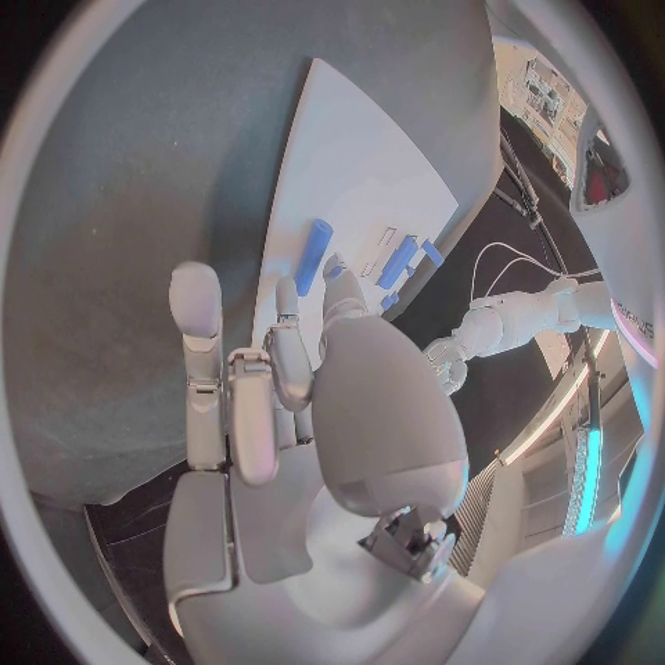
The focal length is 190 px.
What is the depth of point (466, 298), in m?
0.633
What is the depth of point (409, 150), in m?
0.112
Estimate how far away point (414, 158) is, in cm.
12.3
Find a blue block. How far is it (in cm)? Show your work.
Location: (398, 262)
Edge pixels: (381, 288), (414, 238)
Apparent span = sqrt((414 - 381)^2 + (288 - 238)^2) = 60 px
Physical span: about 6.1 cm
Depth = focal length * physical span / apparent span = 190 * 6.1 / 60 = 19.3 cm
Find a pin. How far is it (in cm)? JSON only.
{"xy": [315, 255], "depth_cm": 11.3}
